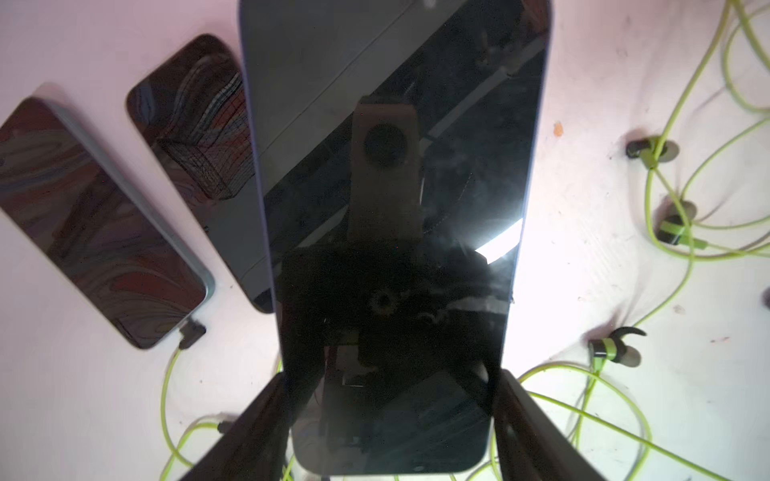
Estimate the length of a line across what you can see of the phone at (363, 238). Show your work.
True size ≈ 7.3 cm
Endpoints: (268, 239), (519, 237)
Apparent size = √((519 - 268)² + (239 - 237)²) = 251 px
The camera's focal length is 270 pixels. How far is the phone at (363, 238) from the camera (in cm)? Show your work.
Distance from the camera = focal length · true size / apparent size = 270 · 7.3 / 251 = 7.9 cm
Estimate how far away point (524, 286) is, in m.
0.17
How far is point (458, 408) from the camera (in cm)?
8.9
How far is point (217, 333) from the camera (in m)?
0.18
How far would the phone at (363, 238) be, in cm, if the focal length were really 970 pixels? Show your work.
Distance from the camera = focal length · true size / apparent size = 970 · 7.3 / 251 = 28.2 cm
